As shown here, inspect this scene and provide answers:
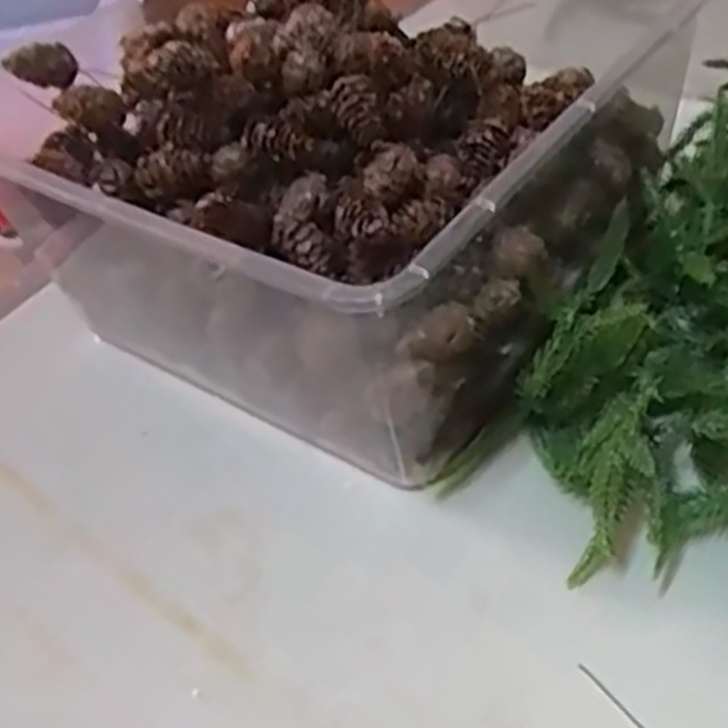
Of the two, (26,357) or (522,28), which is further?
(522,28)

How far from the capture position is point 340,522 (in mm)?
441

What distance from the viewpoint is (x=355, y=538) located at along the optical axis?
43.5cm

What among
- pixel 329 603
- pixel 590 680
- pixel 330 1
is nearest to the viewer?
pixel 590 680

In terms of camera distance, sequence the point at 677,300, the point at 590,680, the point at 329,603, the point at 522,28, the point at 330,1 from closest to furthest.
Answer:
the point at 590,680 < the point at 329,603 < the point at 677,300 < the point at 330,1 < the point at 522,28

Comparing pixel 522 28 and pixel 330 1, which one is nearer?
pixel 330 1

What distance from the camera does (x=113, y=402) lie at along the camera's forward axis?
53.3cm

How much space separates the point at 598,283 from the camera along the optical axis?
17.42 inches

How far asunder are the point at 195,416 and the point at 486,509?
172 millimetres

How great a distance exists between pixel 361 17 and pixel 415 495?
0.279m

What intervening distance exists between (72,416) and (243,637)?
0.592ft

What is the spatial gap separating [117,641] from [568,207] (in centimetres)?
29.1

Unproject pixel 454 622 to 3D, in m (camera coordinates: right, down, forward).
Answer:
(0.039, 0.112, 0.400)

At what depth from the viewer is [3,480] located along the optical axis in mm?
487

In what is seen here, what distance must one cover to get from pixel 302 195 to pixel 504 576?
207 millimetres

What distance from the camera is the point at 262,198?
0.490 meters

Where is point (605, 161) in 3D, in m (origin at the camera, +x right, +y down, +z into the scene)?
(0.129, -0.108, 0.493)

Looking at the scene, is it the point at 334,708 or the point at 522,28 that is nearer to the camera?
the point at 334,708

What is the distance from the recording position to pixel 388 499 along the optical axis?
443 mm

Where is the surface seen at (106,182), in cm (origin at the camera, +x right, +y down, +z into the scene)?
(-12.8, -9.1, 48.6)

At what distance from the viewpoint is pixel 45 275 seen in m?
0.617

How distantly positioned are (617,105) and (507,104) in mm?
56

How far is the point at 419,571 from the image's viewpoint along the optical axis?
0.419 metres
